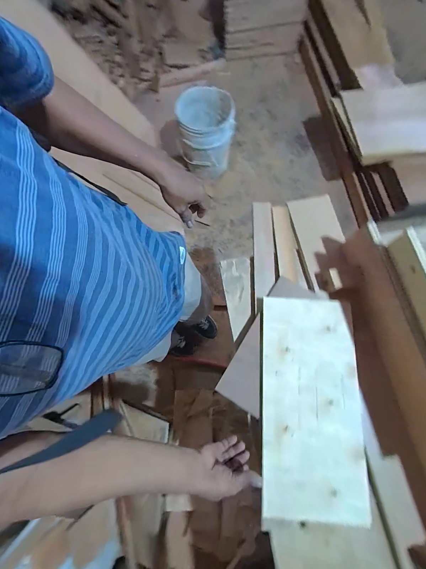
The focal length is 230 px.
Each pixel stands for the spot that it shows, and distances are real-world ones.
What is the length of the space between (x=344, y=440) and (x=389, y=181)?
1.40 m

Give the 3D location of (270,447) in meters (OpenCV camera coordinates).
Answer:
(0.109, 0.312, 0.445)

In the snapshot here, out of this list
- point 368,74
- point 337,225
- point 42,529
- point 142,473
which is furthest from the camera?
point 368,74

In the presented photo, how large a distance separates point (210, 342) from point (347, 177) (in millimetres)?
1332

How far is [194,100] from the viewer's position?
4.428 feet

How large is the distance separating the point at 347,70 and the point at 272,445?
83.08 inches

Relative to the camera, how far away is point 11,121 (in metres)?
0.16

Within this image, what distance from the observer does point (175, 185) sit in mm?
417

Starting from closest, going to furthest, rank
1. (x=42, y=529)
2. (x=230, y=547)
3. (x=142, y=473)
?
(x=142, y=473)
(x=42, y=529)
(x=230, y=547)

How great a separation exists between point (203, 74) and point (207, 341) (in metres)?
2.06

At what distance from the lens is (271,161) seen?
5.178 feet

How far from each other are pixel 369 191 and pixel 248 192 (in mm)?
726

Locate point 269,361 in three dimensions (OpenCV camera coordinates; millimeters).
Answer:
(118, 163, 491)

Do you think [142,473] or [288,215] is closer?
[142,473]

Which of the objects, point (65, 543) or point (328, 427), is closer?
point (328, 427)

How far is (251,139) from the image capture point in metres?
1.65

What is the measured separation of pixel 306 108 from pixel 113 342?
2.17 meters

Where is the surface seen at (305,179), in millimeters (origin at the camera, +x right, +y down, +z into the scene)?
(607, -688, 1522)

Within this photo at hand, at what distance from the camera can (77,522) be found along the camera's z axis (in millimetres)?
808

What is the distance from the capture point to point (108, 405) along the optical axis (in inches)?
43.62

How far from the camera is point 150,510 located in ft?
3.17

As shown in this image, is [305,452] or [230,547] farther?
[230,547]

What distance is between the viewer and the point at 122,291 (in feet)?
0.92
